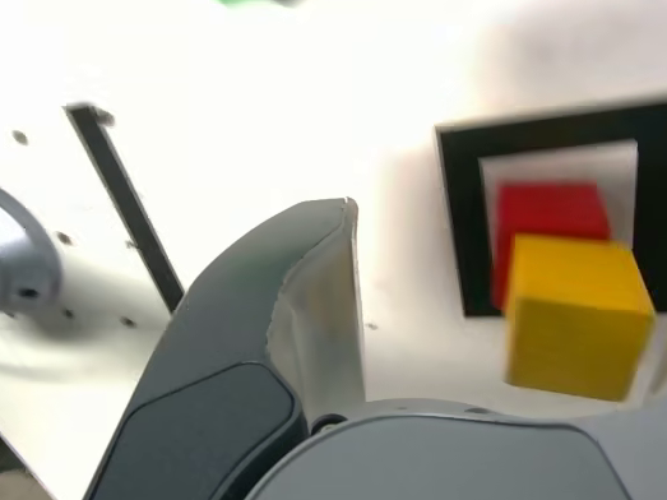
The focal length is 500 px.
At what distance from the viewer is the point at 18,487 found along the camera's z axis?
9.045 ft

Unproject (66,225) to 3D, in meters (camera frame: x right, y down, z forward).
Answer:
(-0.167, -0.016, 0.314)

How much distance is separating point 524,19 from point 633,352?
0.126m

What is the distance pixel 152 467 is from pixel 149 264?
0.265m

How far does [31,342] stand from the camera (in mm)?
398

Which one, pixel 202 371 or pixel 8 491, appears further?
pixel 8 491

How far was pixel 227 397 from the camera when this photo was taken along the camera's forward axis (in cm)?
7.1

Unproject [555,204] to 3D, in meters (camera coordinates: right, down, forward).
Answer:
(0.090, -0.018, 0.199)

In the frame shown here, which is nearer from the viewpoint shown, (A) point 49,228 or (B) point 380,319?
(B) point 380,319

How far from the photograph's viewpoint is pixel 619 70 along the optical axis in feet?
0.606

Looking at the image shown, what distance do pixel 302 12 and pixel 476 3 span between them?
70 millimetres

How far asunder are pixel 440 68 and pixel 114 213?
0.205 metres

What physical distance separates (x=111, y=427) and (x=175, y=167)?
0.281m

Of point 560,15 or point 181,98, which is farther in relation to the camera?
point 181,98

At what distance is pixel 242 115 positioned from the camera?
240 mm

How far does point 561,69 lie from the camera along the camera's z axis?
0.190 m

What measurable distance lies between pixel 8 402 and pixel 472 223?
0.456 meters

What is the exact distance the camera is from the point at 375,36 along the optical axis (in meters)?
0.204

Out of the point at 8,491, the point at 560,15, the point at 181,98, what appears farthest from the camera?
the point at 8,491

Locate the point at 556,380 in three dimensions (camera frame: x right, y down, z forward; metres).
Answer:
(0.078, 0.046, 0.170)

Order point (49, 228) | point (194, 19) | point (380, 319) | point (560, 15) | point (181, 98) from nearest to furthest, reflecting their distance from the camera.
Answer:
point (560, 15), point (194, 19), point (181, 98), point (380, 319), point (49, 228)

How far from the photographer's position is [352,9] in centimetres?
20.1

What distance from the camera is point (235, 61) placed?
0.745ft
